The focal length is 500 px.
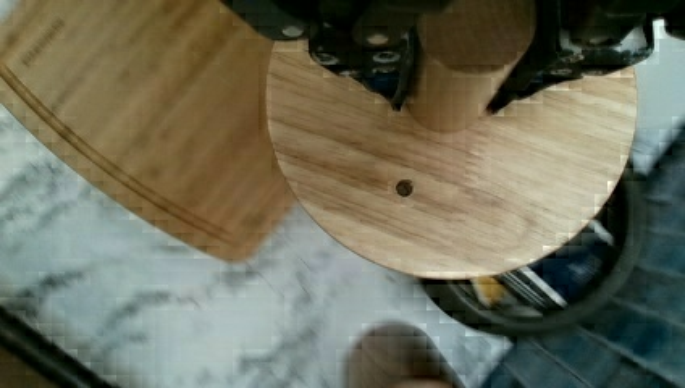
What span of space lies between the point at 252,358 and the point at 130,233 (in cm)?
15.7

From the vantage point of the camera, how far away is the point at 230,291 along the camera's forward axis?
0.451m

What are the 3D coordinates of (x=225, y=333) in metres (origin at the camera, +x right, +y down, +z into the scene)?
(-0.113, 0.131, 0.452)

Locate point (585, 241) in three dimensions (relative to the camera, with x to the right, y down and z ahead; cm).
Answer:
(17.9, 4.0, 38.1)

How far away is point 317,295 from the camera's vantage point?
45.5 cm

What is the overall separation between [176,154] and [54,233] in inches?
5.21

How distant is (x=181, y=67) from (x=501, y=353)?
0.387 m

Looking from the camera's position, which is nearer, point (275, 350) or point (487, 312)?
point (487, 312)

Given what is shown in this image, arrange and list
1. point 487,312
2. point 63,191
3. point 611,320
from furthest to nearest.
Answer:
point 63,191, point 611,320, point 487,312

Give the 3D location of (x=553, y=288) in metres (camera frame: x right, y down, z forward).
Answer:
(0.149, 0.073, 0.366)

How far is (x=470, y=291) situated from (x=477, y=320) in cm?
2.0

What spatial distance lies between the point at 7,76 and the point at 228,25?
190 millimetres

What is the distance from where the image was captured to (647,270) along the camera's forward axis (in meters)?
0.394

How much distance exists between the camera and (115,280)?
444 mm

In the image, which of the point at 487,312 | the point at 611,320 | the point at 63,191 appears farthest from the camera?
the point at 63,191

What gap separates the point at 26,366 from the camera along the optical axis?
1.178 ft

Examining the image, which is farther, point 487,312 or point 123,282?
point 123,282

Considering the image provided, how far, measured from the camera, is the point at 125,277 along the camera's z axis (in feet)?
1.460

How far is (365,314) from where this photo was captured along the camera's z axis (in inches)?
18.03

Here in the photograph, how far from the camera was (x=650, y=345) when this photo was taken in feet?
1.119

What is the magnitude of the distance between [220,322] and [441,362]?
0.201 m

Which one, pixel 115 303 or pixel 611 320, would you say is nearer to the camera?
pixel 611 320

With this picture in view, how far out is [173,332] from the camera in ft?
1.472
